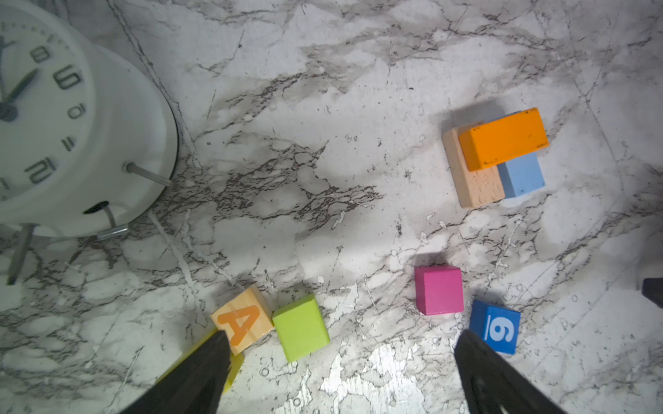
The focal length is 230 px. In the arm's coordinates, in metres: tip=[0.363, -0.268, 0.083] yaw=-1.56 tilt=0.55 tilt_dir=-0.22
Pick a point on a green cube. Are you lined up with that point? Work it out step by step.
Green cube: pixel (298, 321)
Where the gripper would land: (323, 294)
Offset right in the picture ≈ -0.018 m
Offset up in the picture ≈ -0.013 m
Picture right, in the arm's axes = (cos(yaw), sin(yaw)) = (cos(-1.56), sin(-1.56)) = (0.011, -1.000)
Picture up, in the arm's axes = (-sin(yaw), cos(yaw)) = (1.000, 0.011)
Move = offset right × picture right + offset up × picture up = -0.018 × (0.011, -1.000) + (-0.013) × (1.000, 0.011) = (-0.013, 0.018) m
New position = tip + move = (0.363, -0.268) + (-0.013, 0.018) = (0.350, -0.250) m
Distance to move = √((-0.013)² + 0.018²) = 0.022 m
Lined up (within 0.02 m)? 0.022 ≥ 0.02, so no
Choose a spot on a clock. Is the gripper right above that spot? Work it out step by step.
Clock: pixel (88, 131)
Where the gripper would land: (323, 294)
Offset right in the picture ≈ -0.115 m
Offset up in the picture ≈ 0.087 m
Picture right, in the arm's axes = (cos(yaw), sin(yaw)) = (cos(-1.56), sin(-1.56)) = (0.011, -1.000)
Picture up, in the arm's axes = (-sin(yaw), cos(yaw)) = (1.000, 0.011)
Move = offset right × picture right + offset up × picture up = -0.115 × (0.011, -1.000) + 0.087 × (1.000, 0.011) = (0.086, 0.116) m
New position = tip + move = (0.363, -0.268) + (0.086, 0.116) = (0.449, -0.152) m
Distance to move = √(0.086² + 0.116²) = 0.144 m
Lined up (within 0.02 m)? 0.144 ≥ 0.02, so no
